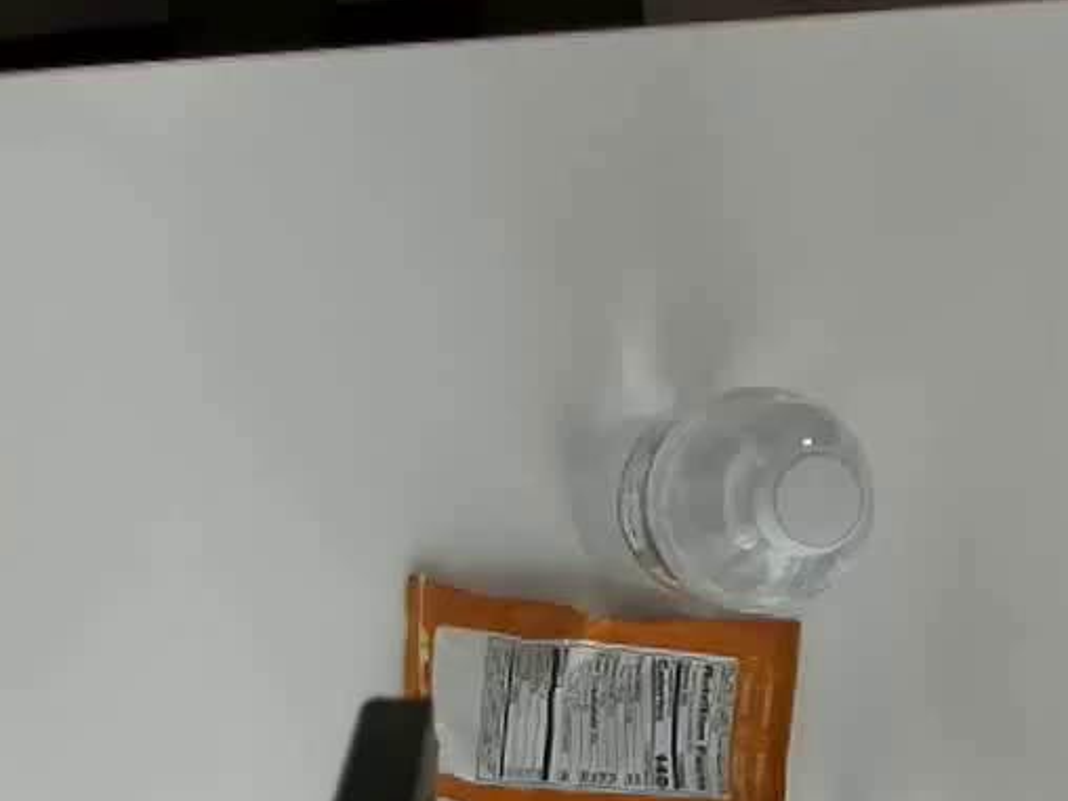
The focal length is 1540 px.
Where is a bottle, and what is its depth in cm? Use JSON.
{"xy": [747, 480], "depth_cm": 41.1}
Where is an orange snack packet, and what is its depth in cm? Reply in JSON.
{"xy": [606, 715], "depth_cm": 55.5}
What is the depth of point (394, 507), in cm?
56.3
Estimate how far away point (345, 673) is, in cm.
56.3
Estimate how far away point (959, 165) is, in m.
0.592
